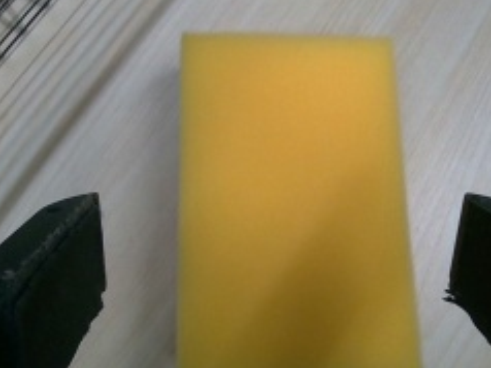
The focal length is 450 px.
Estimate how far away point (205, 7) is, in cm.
17.6
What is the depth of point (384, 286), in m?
0.124
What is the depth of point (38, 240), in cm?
7.6
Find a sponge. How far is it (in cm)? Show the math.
Pixel: (296, 209)
Endpoints: (180, 212), (407, 212)
Size in the image = 407 - 180 = 227 px
Real size ≈ 6.6 cm
Distance from the camera = focal length · real size / size in the image = 450 · 6.6 / 227 = 13.1 cm
